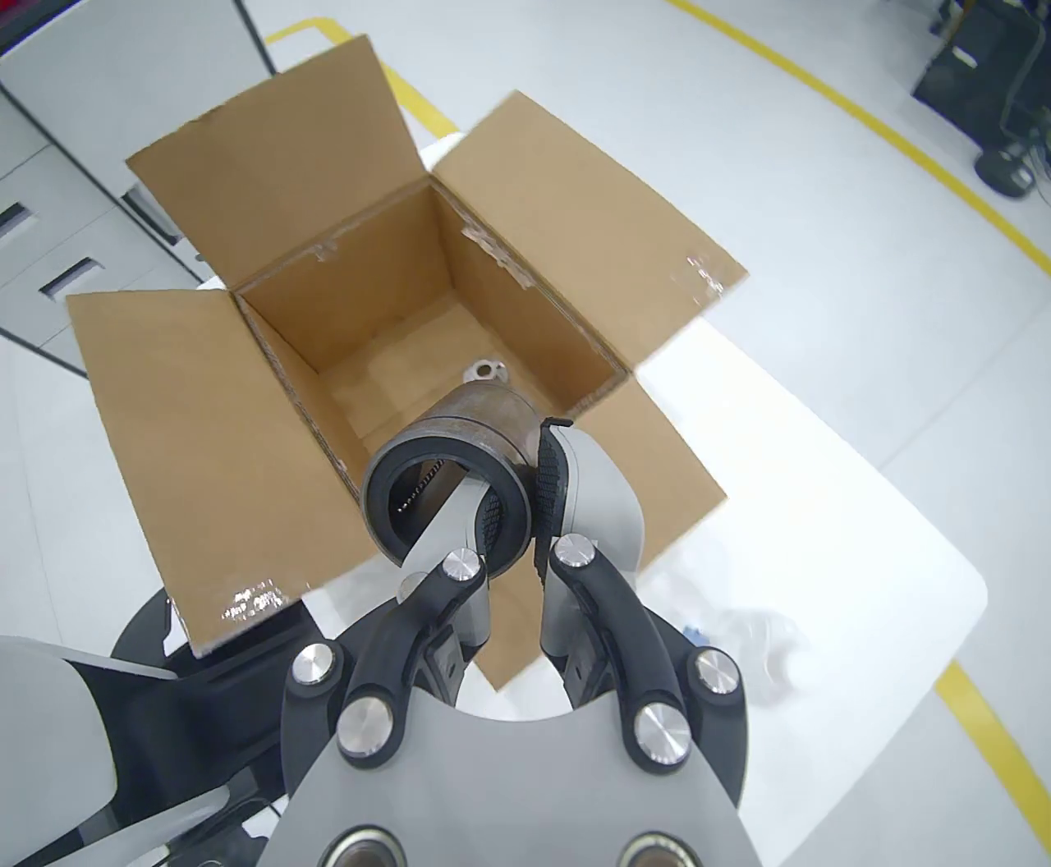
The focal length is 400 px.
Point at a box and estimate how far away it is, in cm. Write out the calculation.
Position in the image: (246, 407)
Endpoints: (92, 385), (725, 253)
Size in the image = √((725 - 92)² + (385 - 253)²) = 647 px
Actual size ≈ 48.2 cm
Distance from the camera = focal length × actual size / size in the image = 400 × 48.2 / 647 = 29.8 cm
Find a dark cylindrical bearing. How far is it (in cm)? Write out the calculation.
Position in the image: (483, 428)
Endpoints: (367, 469), (533, 482)
Size in the image = √((533 - 367)² + (482 - 469)²) = 167 px
Actual size ≈ 4.9 cm
Distance from the camera = focal length × actual size / size in the image = 400 × 4.9 / 167 = 11.7 cm
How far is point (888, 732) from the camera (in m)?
0.36
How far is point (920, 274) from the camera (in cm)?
123.0
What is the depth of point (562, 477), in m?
0.11
